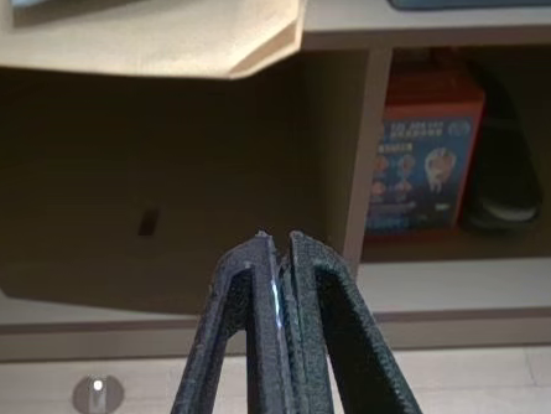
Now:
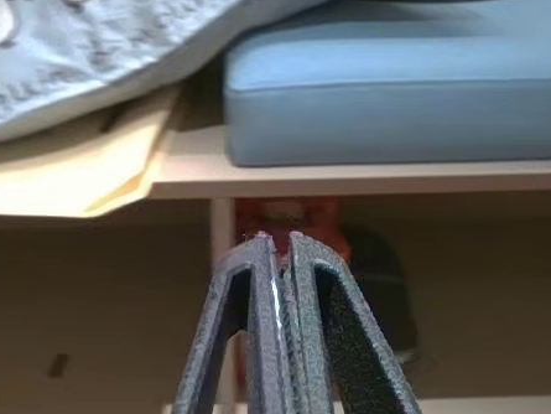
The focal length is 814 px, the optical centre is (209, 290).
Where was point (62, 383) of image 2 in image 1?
[154, 242]
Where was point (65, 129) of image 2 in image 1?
out of view
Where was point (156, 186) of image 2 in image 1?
[306, 37]
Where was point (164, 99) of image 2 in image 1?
out of view
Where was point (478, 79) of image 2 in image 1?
out of view
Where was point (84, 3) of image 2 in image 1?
out of view
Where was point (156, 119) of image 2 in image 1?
out of view
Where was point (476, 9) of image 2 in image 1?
out of view
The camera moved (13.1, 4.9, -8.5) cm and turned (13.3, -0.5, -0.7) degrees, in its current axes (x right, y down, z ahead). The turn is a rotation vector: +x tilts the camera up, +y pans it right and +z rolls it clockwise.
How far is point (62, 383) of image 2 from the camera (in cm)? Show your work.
In image 1: (154, 242)
Lens distortion: small
With the camera's turn undone = (154, 242) rotated by (-13.3, 0.5, 0.7) degrees = (160, 432)
Disparity in x = 160 - 62 = 98 px
Pixels from centre = 160 - 209 = -49 px
Depth = (focal length * move right - pixels from centre * move ahead) / disparity = (814 * 13.1 - (-49) * (-8.5)) / 98 = (10663.4 - 416.5) / 98 = 10246.9 / 98 = 104.6 cm
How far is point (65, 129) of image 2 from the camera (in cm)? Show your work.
In image 1: out of view, so can't triangulate
Depth by eye ~ 80.6 cm
